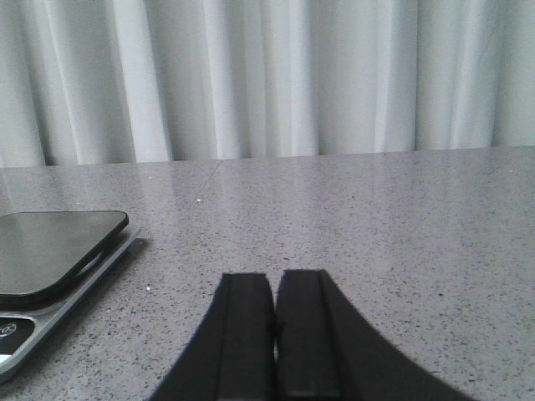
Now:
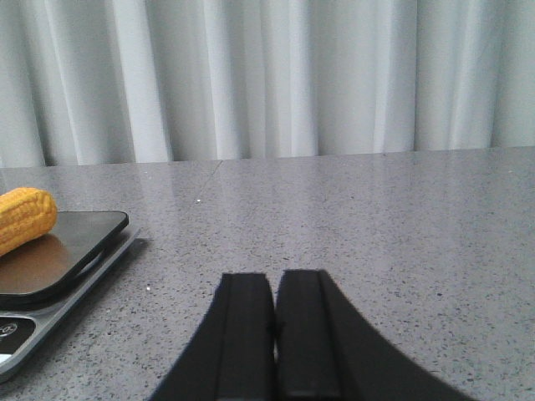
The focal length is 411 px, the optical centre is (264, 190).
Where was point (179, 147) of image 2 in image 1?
[179, 147]
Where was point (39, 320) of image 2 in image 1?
[39, 320]
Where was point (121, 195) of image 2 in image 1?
[121, 195]
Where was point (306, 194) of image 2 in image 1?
[306, 193]
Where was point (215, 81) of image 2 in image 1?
[215, 80]
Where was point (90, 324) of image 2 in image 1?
[90, 324]
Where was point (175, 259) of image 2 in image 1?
[176, 259]
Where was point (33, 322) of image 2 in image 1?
[33, 323]
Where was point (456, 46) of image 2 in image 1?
[457, 45]
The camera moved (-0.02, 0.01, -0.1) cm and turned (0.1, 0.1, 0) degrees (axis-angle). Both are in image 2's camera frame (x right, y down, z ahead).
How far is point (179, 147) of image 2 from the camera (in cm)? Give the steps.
Match in image 1: (179, 147)
Lens distortion: small
With the camera's turn undone = (179, 147) rotated by (-0.1, -0.1, 0) degrees = (178, 148)
Parallax in x = 178 - 179 = -1 px, too small to triangulate
Depth ≈ 76.6 cm
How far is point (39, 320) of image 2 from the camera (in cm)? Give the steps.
Match in image 1: (39, 320)
Lens distortion: small
With the camera's turn undone = (39, 320) rotated by (-0.1, -0.1, 0) degrees = (38, 321)
Parallax in x = 38 - 39 = -1 px, too small to triangulate
Depth ≈ 26.8 cm
